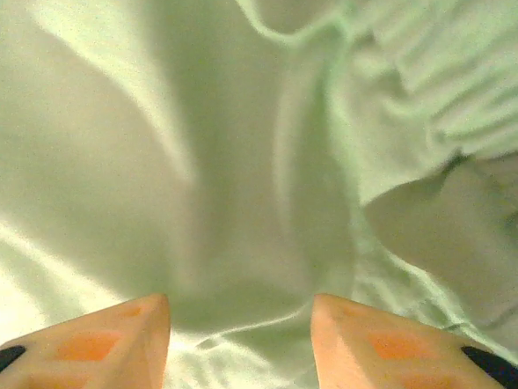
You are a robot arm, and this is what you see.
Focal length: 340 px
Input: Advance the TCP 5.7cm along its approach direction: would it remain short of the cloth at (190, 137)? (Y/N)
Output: N
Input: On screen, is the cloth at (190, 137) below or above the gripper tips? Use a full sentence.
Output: The cloth at (190, 137) appears above the gripper tips in the 2D image.
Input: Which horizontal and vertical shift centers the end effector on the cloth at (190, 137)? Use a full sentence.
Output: To point right at the cloth at (190, 137), I need to shift 1.6cm to the left and 3.9cm up.
